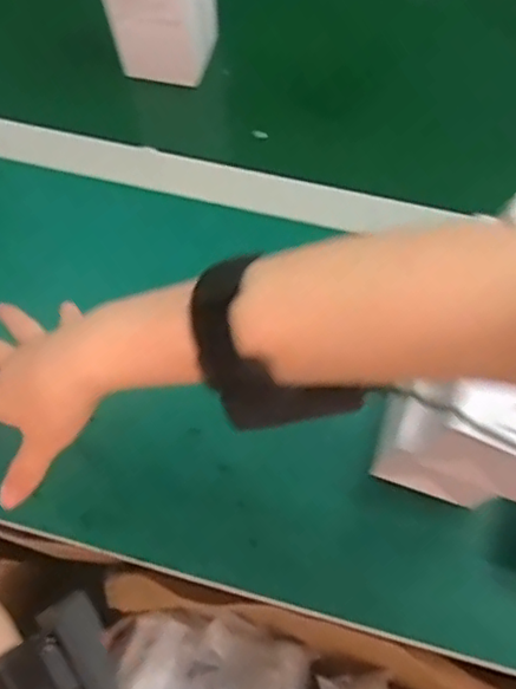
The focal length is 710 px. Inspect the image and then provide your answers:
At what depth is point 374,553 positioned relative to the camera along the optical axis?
19.78 inches

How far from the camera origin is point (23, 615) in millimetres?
881

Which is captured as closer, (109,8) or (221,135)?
(109,8)

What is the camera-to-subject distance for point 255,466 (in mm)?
524

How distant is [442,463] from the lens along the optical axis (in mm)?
438

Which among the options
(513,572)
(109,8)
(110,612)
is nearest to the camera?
(513,572)

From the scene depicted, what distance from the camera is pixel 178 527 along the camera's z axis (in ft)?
1.659

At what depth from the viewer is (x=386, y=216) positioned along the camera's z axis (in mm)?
601

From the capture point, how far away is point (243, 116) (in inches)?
35.45

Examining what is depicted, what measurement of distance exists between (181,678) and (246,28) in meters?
0.821

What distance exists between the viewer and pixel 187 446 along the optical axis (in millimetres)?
536

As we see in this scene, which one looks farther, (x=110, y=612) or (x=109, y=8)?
(x=110, y=612)

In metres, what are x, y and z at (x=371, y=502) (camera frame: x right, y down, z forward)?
(0.080, 0.112, 0.510)

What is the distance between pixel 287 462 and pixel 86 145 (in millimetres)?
348

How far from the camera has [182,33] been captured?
2.007 ft

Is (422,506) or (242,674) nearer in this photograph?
(422,506)

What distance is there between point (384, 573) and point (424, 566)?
28mm

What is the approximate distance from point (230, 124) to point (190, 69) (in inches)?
10.52

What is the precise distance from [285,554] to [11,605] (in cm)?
52.0

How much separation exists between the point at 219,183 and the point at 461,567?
1.221ft

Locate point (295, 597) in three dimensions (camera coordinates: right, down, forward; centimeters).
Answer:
(2.5, 17.1, 48.9)

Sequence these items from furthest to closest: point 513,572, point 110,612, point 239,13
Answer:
point 110,612, point 239,13, point 513,572

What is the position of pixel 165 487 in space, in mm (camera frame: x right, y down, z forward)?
(-68, 104, 521)
